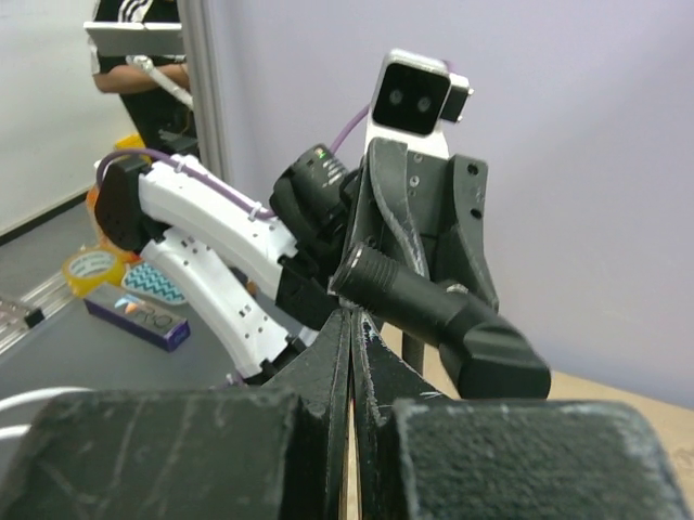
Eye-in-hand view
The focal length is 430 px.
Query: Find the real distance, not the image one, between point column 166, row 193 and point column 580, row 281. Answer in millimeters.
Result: The straight-line distance between point column 166, row 193 and point column 580, row 281 is 590 millimetres.
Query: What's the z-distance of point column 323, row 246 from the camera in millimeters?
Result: Looking through the camera, point column 323, row 246 is about 340 millimetres away.
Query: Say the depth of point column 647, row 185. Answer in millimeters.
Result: Point column 647, row 185 has a depth from the camera of 547 millimetres.
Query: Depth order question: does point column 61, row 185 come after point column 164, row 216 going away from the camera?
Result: yes
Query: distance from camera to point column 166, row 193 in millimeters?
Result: Point column 166, row 193 has a depth from the camera of 409 millimetres.
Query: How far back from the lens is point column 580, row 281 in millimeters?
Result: In camera coordinates, point column 580, row 281 has a depth of 653 millimetres.
